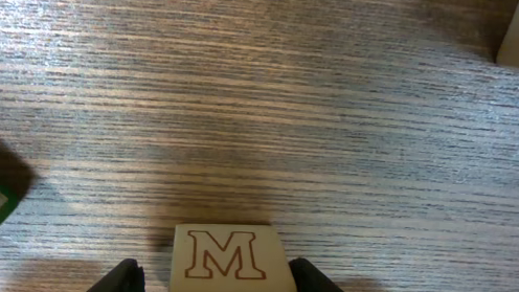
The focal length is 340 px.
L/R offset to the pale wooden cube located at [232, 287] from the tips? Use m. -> Right 0.004 metres
